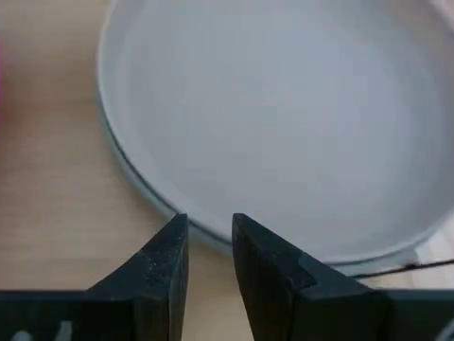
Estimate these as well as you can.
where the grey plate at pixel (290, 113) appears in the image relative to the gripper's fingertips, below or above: above
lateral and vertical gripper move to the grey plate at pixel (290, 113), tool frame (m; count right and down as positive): [0.050, -0.026]
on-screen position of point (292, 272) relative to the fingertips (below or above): below
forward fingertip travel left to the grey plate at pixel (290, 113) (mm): 79
